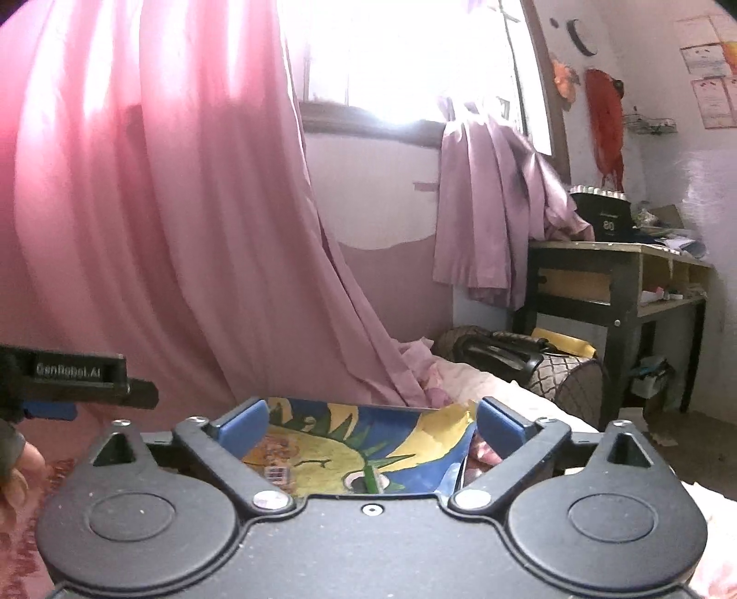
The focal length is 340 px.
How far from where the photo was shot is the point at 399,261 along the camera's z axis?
73.8cm

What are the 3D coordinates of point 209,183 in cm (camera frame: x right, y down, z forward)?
(-26.6, -22.0, 49.0)

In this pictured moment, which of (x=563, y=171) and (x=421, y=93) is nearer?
(x=421, y=93)

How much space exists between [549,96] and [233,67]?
1005 mm

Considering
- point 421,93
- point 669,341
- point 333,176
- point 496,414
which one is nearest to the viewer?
point 496,414

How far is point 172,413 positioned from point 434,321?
58.6cm

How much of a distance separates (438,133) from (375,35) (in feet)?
1.07

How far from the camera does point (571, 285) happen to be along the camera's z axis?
2.373 feet

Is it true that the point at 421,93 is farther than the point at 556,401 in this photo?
Yes

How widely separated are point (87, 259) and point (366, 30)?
2.668 feet

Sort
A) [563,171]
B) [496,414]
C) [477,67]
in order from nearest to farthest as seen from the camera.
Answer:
1. [496,414]
2. [477,67]
3. [563,171]

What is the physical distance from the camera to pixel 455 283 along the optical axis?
777 millimetres

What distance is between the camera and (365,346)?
575 mm

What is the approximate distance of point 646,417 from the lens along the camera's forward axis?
1.17m

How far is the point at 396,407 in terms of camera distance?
50.2 centimetres

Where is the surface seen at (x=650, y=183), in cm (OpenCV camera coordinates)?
(140.4, -67.9, 121.4)

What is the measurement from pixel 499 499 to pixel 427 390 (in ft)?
1.59

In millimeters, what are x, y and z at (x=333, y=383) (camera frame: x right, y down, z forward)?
(-67, 112, 586)

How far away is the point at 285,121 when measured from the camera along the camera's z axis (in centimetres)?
45.4

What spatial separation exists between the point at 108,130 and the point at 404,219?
2.090ft

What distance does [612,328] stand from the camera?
1.959ft

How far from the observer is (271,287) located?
0.58 metres
